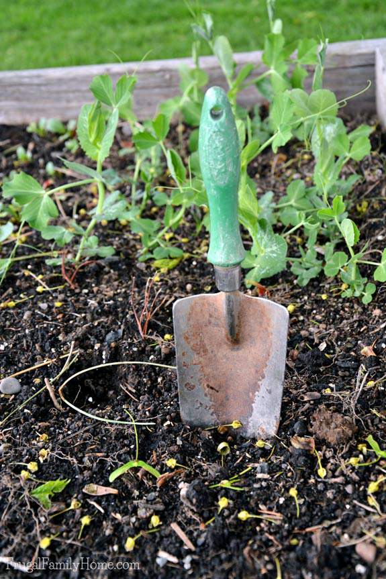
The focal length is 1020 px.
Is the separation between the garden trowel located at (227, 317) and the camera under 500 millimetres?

No

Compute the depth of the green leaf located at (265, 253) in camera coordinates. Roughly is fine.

818 millimetres

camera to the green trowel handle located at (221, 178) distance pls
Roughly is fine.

670 millimetres

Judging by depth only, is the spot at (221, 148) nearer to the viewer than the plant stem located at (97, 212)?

Yes

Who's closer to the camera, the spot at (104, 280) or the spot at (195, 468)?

The spot at (195, 468)

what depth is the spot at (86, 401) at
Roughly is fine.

791 millimetres

